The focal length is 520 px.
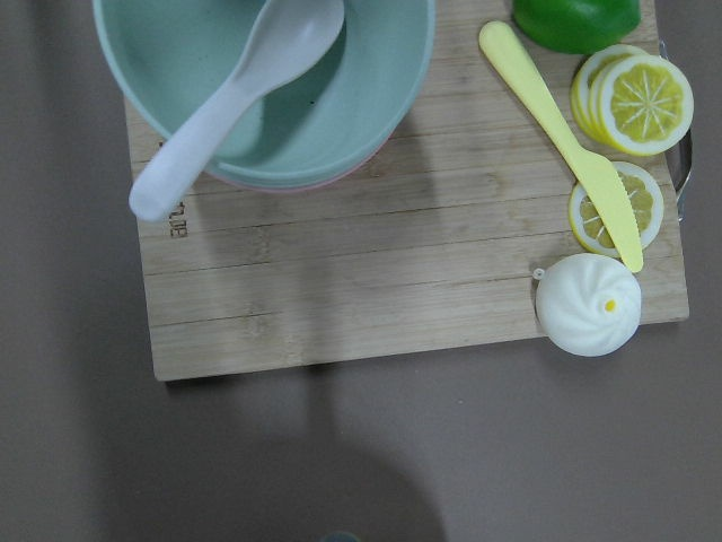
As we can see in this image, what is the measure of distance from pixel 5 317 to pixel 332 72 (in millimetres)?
247

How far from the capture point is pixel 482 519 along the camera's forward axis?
0.33 m

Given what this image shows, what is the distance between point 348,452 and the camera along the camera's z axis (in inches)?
12.78

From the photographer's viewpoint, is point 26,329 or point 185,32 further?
point 26,329

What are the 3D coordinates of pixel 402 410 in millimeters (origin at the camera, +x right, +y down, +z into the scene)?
(25, 88, 326)

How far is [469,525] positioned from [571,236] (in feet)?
0.63

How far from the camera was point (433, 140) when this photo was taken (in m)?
0.32

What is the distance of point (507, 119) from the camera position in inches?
12.77

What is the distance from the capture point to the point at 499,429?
32.8 cm

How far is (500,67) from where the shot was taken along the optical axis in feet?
1.05

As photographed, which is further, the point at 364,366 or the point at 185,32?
the point at 364,366

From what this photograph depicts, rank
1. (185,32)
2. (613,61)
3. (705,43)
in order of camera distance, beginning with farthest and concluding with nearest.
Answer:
(705,43) → (613,61) → (185,32)

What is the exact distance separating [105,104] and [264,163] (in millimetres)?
145

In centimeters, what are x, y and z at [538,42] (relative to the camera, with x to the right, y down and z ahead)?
(10.6, -13.7, 31.5)

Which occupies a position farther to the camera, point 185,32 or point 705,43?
point 705,43

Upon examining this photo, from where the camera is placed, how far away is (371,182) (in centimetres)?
32.0

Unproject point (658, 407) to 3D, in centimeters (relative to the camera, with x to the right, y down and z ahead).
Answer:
(18.8, 8.8, 33.1)

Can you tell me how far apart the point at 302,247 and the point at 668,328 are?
9.34 inches

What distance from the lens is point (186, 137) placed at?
0.671 ft

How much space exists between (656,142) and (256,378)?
0.922ft

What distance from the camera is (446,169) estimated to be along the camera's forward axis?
32.3 centimetres

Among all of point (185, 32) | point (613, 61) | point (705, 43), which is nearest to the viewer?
point (185, 32)

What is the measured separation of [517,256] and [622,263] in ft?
0.21
